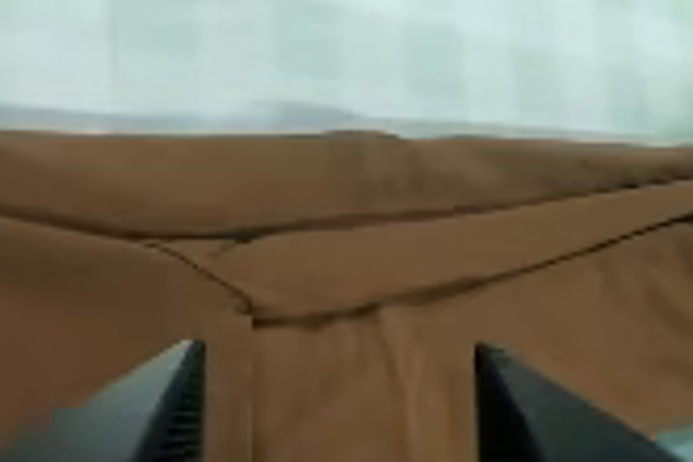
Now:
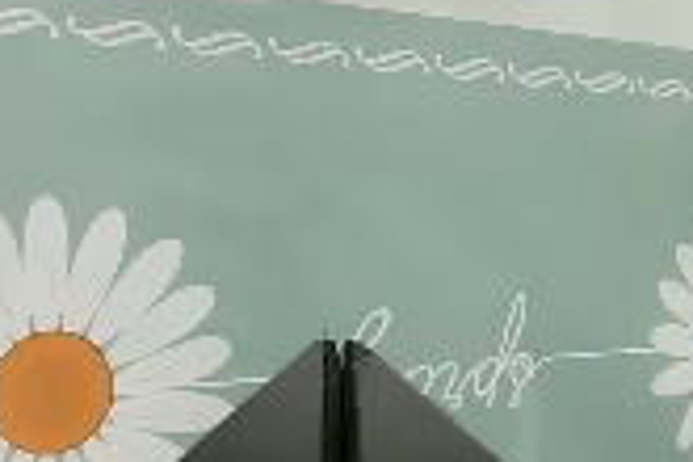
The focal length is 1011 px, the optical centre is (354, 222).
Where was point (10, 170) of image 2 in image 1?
out of view
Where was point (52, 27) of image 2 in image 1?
out of view
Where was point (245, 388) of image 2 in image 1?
out of view
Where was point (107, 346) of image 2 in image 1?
out of view
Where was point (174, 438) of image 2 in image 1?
out of view
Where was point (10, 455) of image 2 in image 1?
out of view
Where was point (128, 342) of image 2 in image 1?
out of view
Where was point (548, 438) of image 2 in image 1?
out of view
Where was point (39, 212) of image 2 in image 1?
out of view
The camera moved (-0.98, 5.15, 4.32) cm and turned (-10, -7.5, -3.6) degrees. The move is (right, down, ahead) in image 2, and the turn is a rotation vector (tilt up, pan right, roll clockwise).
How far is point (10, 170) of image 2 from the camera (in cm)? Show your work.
Match in image 1: out of view, so can't triangulate
Depth ~ 30.6 cm
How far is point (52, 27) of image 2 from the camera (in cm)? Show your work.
Match in image 1: out of view, so can't triangulate
Depth ~ 31.4 cm
